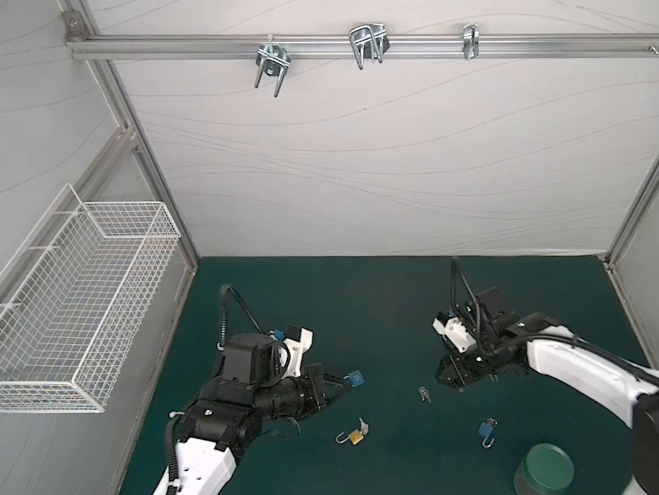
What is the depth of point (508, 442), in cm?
89.2
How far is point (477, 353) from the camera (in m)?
0.780
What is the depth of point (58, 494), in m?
0.751
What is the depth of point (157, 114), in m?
0.946
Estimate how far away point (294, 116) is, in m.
0.949
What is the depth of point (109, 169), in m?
0.848
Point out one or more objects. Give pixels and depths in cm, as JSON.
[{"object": "brass padlock with key", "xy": [356, 437], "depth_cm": 90.2}, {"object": "white wire basket", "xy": [55, 332], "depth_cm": 69.2}, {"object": "small blue padlock", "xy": [486, 428], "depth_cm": 91.7}]
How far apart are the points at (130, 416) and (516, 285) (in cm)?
98.8
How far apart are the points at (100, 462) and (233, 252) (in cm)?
60.6
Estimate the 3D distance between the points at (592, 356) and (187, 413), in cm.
52.2
